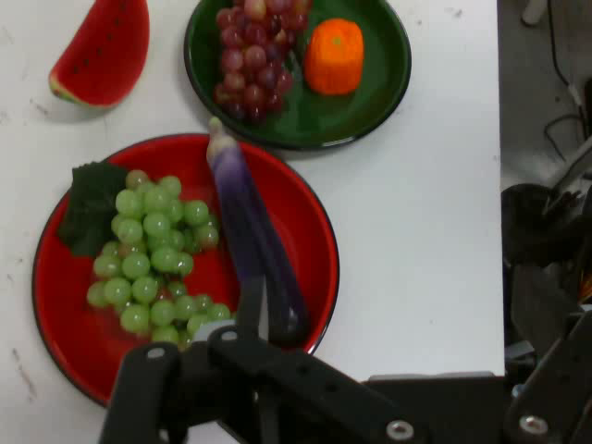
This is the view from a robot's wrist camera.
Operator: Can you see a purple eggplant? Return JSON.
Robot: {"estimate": true}
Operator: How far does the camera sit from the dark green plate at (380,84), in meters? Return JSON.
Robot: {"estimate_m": 0.566}
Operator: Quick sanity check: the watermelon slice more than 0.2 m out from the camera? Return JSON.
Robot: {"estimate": true}
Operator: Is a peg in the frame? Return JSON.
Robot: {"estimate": false}
